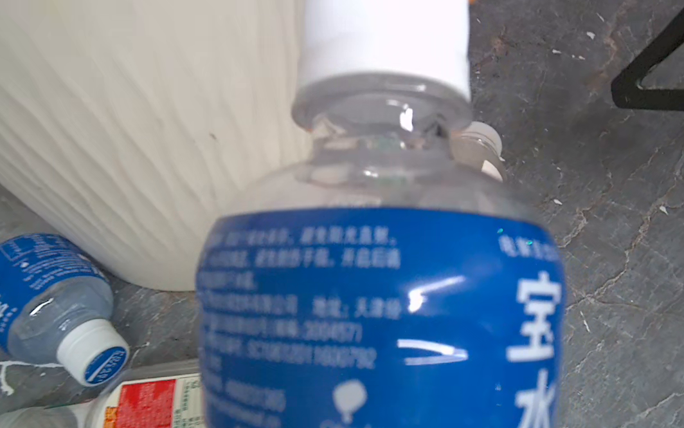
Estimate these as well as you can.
The spot at pixel column 111, row 289 is at a depth of 0.314 m.
Seen from the camera, the spot at pixel column 125, row 418 lies at a depth of 0.203 m.
distance from the spot at pixel column 321, row 40 to the spot at pixel column 520, row 47 is roughly 0.430 m
